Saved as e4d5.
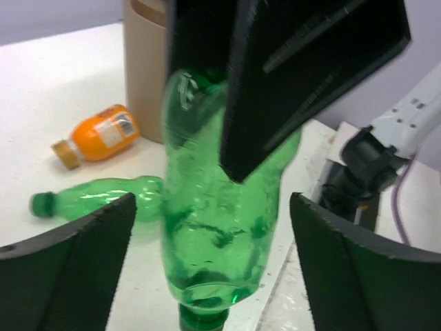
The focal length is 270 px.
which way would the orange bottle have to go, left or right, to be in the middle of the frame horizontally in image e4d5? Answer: Right.
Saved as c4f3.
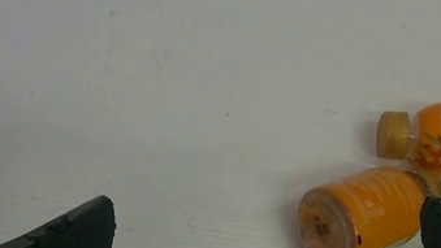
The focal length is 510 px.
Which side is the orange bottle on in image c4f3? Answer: Right.
